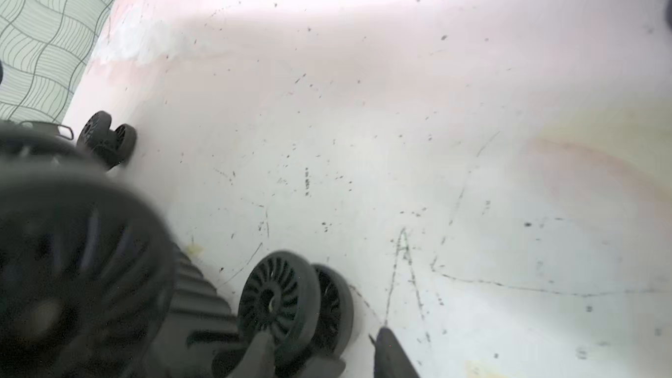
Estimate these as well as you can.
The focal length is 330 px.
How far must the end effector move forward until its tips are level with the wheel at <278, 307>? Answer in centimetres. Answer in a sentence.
Depth-wise, along the approach, the wheel at <278, 307> lies in front of the fingers by 4.9 cm.

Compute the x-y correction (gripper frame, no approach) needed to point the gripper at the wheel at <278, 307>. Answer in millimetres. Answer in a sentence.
To center the wheel at <278, 307> on the tool axis, the gripper moves 20 mm left and 39 mm down.

